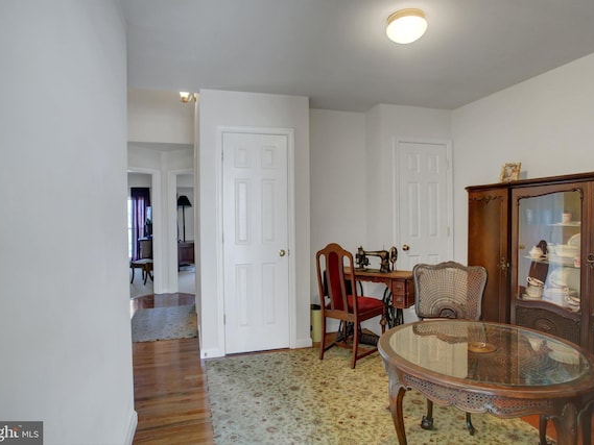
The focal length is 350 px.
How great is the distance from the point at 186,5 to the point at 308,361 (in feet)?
9.53

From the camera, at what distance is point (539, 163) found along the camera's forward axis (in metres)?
3.15

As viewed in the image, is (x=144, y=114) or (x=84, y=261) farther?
(x=144, y=114)

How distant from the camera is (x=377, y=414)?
2301 mm

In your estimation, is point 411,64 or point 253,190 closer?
point 411,64

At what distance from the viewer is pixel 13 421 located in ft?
2.64

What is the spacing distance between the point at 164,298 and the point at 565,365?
569 centimetres

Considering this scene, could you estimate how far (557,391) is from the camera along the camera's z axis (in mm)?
1210

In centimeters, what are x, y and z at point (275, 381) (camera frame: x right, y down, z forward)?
(-17, 127, 281)

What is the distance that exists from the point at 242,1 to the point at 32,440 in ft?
7.11

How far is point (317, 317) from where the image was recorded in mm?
3767

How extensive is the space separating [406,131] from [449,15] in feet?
6.20

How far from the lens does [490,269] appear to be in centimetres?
325

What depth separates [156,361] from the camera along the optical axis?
3284 millimetres

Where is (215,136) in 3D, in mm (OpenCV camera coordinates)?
(-783, -835, 3421)

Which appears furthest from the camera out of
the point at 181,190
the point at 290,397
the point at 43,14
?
the point at 181,190

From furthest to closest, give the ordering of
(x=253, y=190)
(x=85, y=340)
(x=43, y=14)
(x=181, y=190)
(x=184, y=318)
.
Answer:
(x=181, y=190)
(x=184, y=318)
(x=253, y=190)
(x=85, y=340)
(x=43, y=14)

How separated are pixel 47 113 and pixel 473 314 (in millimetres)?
2530

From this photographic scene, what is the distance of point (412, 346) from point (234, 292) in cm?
213

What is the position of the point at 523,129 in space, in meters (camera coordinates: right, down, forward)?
(2.14, -0.88, 3.28)

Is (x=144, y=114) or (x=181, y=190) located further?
(x=181, y=190)

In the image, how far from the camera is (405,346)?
170 centimetres

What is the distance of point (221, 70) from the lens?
2982 millimetres
